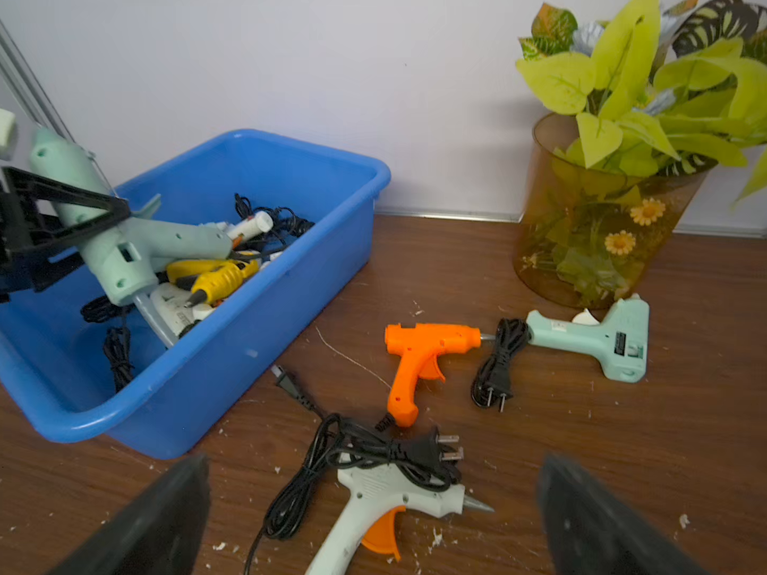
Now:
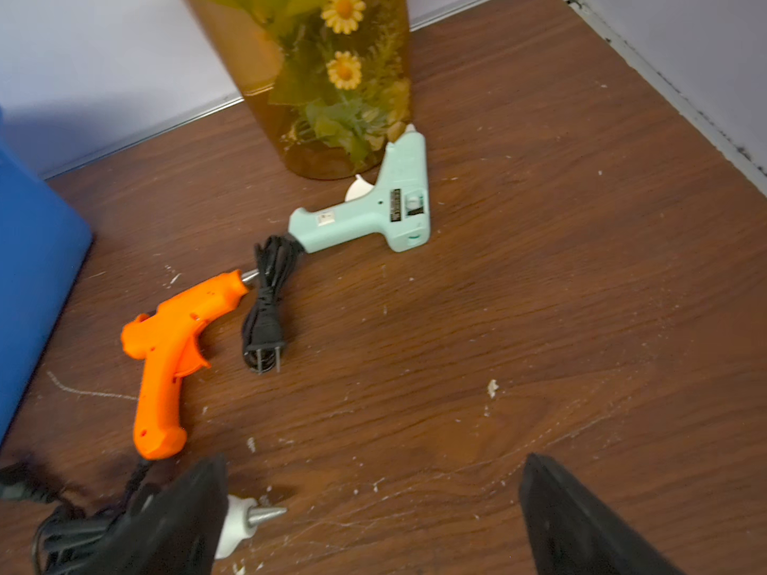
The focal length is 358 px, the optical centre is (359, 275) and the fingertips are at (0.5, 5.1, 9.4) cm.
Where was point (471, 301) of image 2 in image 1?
[671, 445]
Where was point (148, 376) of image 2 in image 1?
[405, 364]
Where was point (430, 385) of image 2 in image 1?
[624, 489]
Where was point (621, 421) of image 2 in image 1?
out of view
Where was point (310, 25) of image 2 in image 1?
[599, 205]
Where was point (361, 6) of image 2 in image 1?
[659, 215]
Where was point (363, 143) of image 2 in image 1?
[594, 289]
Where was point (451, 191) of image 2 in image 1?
[661, 356]
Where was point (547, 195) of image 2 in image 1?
[757, 399]
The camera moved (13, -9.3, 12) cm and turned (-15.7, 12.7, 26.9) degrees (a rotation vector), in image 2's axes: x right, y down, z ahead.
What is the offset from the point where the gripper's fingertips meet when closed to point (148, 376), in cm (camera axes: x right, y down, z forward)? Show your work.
Same point in image 1: (405, 364)
Lens distortion: small
Without the rotation = (405, 364) rotated by (15.7, -12.7, -26.9) degrees = (339, 256)
Disparity in x = 339 - 148 = 191 px
Pixels from centre = 339 - 359 = -20 px
Depth = (focal length * move right - pixels from centre * move ahead) / disparity = (358 * 13 - (-20) * 12) / 191 = (4654 - (-240)) / 191 = 4894 / 191 = 25.6 cm
Right of the camera ~ -15.2 cm
Down from the camera ~ 6.7 cm
From the fingertips = (right, down, depth) - fingertips = (-15.2, 6.7, 25.6) - (0.5, 5.1, 9.4) = (-15.7, 1.6, 16.2) cm
Would closing now pinch that exact spot? no
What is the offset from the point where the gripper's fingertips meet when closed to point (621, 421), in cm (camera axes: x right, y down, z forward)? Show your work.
Same point in image 1: out of view, so can't triangulate
Depth by eye ~ 21.1 cm
Right of the camera ~ 15.4 cm
Down from the camera ~ 8.0 cm
From the fingertips = (right, down, depth) - fingertips = (15.4, 8.0, 21.1) - (0.5, 5.1, 9.4) = (14.9, 2.9, 11.7) cm
Would closing now pinch that exact spot? no
